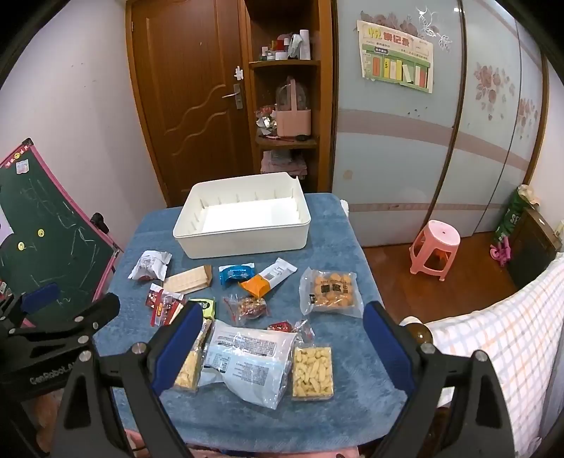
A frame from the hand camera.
How far does the point at [167, 113] lie from the point of view of this shot?
4.0 feet.
If you measured from the camera, how much farther would the point at [424, 115] be than the point at [208, 288]?
1.1 feet.
Work out which of the point at [171, 165] and the point at [212, 110] is closer to the camera.
The point at [212, 110].
What's the distance from my viewpoint to the point at [454, 288]?
3.6 feet.
What is the depth value of the point at [375, 234]?
4.4 feet.
How far is the point at [167, 113] to the point at [424, 115]?
5.4 feet.
Give the 3D distance separating the point at [375, 234] and the point at [212, 110].
4.7 feet.
